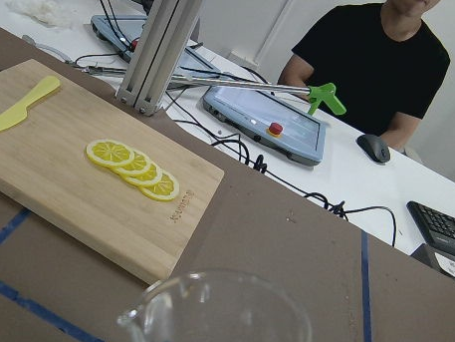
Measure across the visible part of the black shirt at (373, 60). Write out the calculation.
True size ≈ 47.6 cm
Edge pixels: (330, 11), (422, 116)
Apparent size = √((422 − 330)² + (116 − 11)²) = 140 px
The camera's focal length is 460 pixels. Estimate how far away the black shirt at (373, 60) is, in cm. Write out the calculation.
Distance = focal length × true size ÷ apparent size = 460 × 47.6 ÷ 140 = 156.4 cm
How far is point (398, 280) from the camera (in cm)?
64.7
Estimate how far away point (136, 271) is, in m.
0.462
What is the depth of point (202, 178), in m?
0.615
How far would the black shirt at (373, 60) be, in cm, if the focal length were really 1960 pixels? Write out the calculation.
Distance = focal length × true size ÷ apparent size = 1960 × 47.6 ÷ 140 = 666.4 cm
